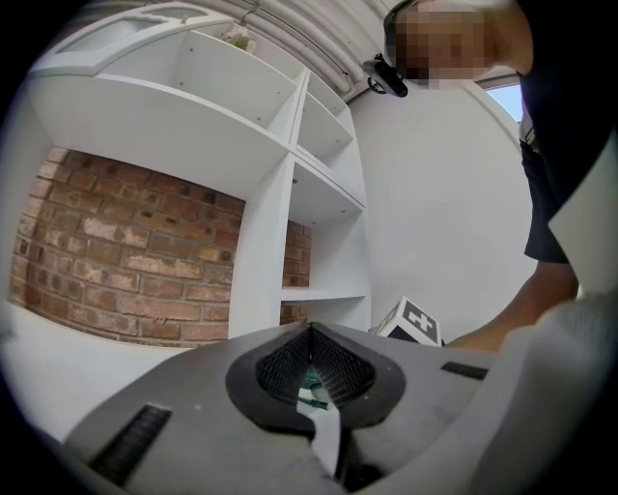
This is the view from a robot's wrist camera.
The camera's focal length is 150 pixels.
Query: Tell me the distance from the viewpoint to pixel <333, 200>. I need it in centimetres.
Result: 38.6
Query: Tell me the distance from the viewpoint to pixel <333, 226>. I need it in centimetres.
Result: 50.6
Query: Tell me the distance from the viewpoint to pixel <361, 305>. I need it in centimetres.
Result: 37.0
